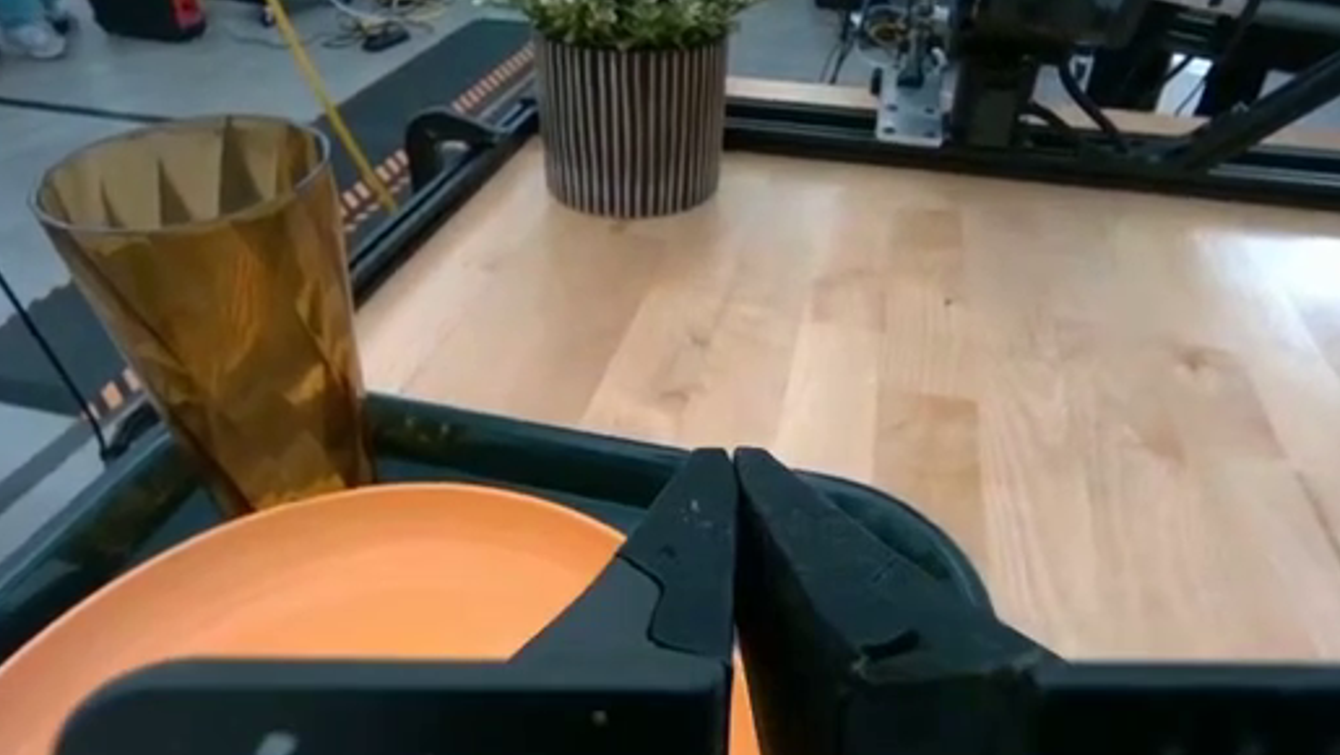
Without touching the camera, which way should the cup be moved sideways so that it's centred horizontally in the frame? -> right
To get the plate near (339,620) onto the cup, is the required image direction down or up? -> up
Tell me: right or left, which way does the plate near (339,620) have to move to be centred across the width of the photo? -> right
